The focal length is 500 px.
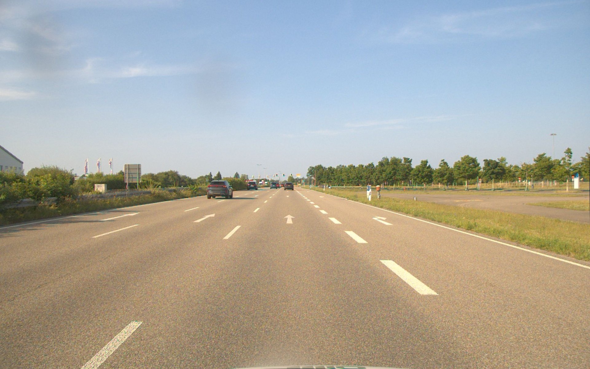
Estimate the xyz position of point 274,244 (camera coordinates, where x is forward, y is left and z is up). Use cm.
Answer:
(1200, 62, -146)

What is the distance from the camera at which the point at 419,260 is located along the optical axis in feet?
32.4

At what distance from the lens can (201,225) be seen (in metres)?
17.2

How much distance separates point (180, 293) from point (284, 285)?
1546 mm

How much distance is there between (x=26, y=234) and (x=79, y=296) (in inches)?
337

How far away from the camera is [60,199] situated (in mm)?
22203

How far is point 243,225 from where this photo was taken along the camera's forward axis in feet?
57.2

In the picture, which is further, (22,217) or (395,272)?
(22,217)

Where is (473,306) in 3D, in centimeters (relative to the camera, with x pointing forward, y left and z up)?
(621, -218, -149)

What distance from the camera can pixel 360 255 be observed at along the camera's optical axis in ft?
34.3

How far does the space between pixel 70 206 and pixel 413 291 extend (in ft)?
63.0

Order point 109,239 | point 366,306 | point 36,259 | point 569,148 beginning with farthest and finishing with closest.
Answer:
point 569,148, point 109,239, point 36,259, point 366,306

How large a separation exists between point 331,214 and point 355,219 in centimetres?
325

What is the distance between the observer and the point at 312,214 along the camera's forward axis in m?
23.6

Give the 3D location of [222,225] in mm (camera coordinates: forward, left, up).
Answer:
(17313, 2703, -1451)

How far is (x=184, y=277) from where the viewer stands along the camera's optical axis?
787cm

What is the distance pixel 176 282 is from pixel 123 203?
23.2 m

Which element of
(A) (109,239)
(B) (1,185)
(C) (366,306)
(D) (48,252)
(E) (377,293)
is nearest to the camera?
(C) (366,306)

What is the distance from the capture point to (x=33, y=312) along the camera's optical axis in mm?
5708

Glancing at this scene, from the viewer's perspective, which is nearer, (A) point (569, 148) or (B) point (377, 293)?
(B) point (377, 293)

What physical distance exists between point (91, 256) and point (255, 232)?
19.1 feet

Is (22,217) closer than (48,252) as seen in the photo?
No

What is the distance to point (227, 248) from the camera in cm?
1147
